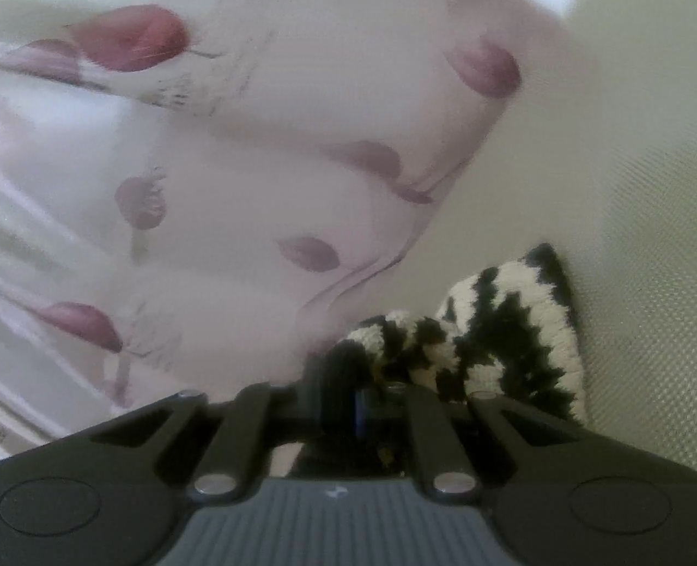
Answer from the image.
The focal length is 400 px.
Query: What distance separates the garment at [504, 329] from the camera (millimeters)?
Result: approximately 224 mm
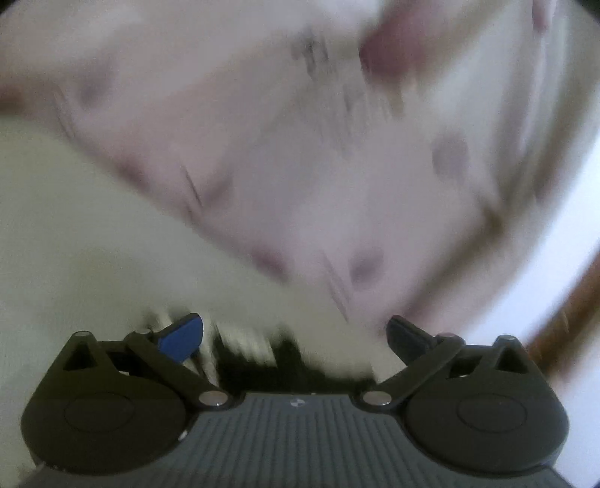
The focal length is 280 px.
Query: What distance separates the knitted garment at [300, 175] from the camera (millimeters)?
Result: approximately 360 mm
